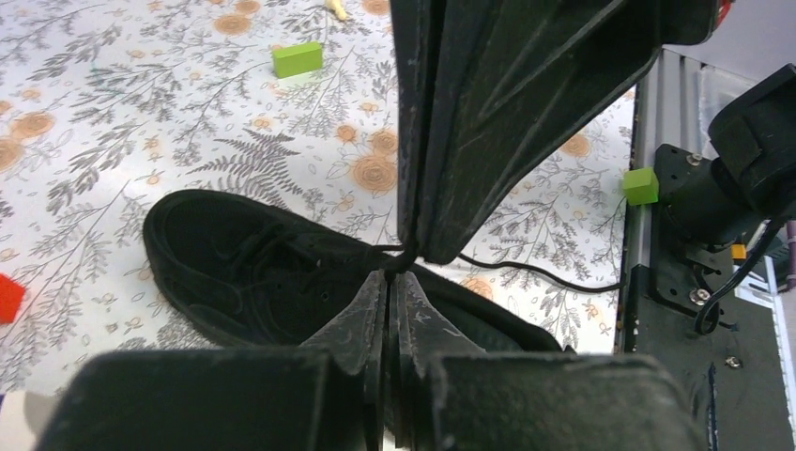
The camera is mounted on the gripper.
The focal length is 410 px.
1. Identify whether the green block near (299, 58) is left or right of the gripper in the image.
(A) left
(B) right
A
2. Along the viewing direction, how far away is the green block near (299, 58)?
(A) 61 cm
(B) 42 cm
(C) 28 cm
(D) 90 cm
B
